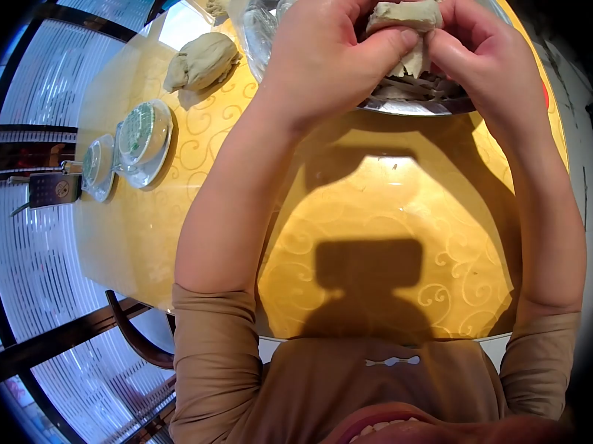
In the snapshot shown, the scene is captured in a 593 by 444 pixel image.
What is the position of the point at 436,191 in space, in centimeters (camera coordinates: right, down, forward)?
(14.5, -3.3, 20.3)

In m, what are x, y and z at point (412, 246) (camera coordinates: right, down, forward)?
(0.123, 0.026, 0.217)

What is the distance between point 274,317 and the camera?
276 millimetres

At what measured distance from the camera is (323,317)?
0.837ft

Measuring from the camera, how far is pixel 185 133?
28.8cm

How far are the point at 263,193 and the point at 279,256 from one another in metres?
0.121

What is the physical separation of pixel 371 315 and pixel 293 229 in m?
0.134

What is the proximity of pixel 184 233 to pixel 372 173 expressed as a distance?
0.192 metres

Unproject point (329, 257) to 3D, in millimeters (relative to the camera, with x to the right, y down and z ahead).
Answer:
(36, 39, 246)

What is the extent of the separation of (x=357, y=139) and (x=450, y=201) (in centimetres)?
12.0

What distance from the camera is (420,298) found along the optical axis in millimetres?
218

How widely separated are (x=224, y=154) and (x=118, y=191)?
0.386 m

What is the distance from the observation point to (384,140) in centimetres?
21.5

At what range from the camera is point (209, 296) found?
20.6cm

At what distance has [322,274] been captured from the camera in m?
0.250

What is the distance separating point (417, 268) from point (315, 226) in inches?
4.80

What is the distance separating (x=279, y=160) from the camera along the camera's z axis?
0.463 ft

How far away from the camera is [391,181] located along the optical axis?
0.217m
